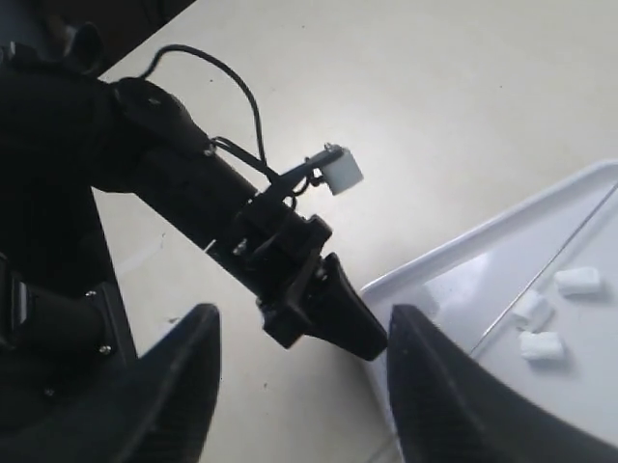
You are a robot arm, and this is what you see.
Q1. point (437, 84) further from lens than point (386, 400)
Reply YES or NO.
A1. YES

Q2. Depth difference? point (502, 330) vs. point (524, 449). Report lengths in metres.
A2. 0.298 m

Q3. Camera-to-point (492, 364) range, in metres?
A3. 0.352 m

